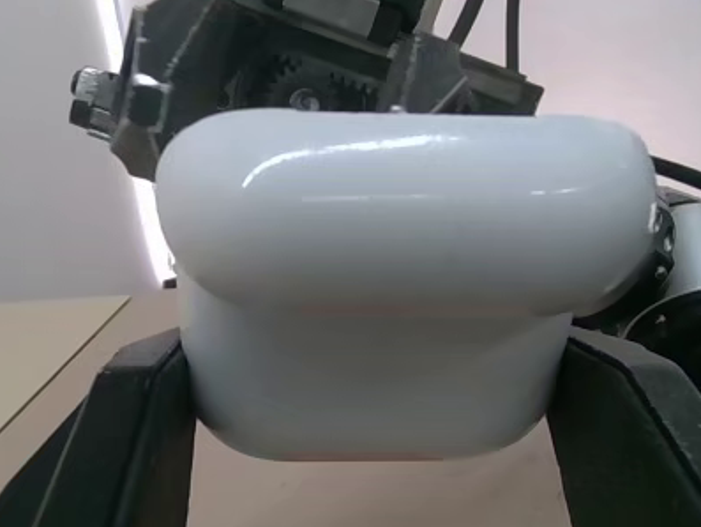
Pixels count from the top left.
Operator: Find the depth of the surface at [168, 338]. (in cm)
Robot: Maybe 9.4 centimetres.
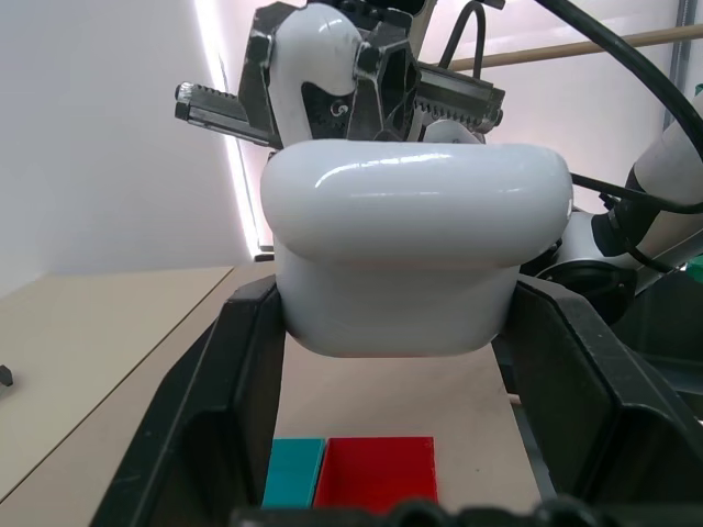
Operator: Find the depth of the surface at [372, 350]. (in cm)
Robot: Maybe 9.4 centimetres.
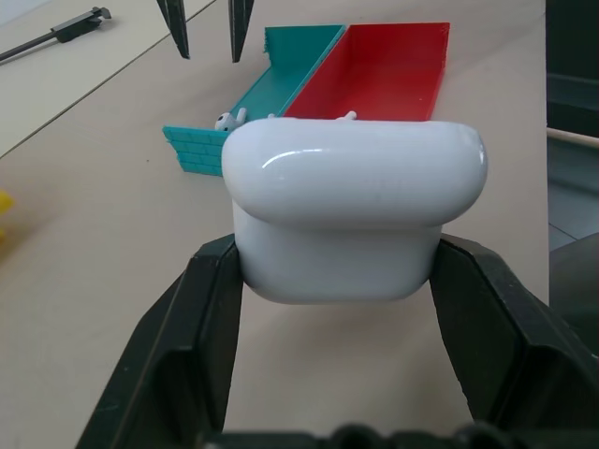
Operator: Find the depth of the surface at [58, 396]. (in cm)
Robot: Maybe 14.8 centimetres.
